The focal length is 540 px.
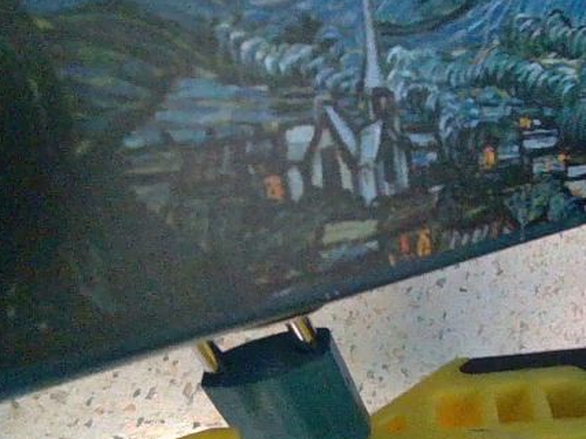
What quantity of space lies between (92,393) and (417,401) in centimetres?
7.3

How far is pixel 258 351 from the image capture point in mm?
96

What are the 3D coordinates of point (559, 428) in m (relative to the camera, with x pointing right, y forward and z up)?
(0.054, 0.100, -0.042)

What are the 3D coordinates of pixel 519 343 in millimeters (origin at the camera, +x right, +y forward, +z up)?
(91, 205, -50)

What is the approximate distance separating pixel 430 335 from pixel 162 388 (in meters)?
0.09

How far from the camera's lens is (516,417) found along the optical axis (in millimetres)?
110

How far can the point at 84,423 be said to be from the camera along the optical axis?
0.12 metres

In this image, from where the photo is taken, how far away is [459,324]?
18.5 centimetres

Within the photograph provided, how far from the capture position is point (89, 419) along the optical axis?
0.400ft

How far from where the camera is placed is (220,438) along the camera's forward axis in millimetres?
83

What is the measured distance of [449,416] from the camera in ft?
0.38

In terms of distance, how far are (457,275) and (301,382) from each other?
0.11 metres

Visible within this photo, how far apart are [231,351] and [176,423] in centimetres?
4.6

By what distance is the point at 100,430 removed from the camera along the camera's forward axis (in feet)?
0.40

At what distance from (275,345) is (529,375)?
0.06 meters

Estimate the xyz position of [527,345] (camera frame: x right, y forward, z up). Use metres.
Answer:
(0.096, 0.208, -0.051)

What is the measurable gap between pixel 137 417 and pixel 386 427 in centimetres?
5.9

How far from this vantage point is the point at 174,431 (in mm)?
132
